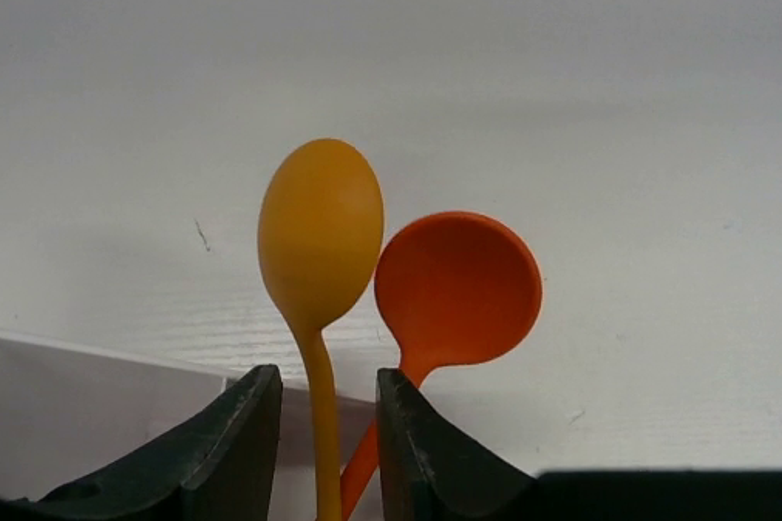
Carrying the white container at column 79, row 410 to the yellow spoon at column 320, row 232 means a horizontal move to the right in the frame.
Relative to the gripper, the orange spoon at column 458, row 289 is on the right.
Along the image's vertical axis, the yellow spoon at column 320, row 232 is displaced from the white container at column 79, row 410 in this direction: up.
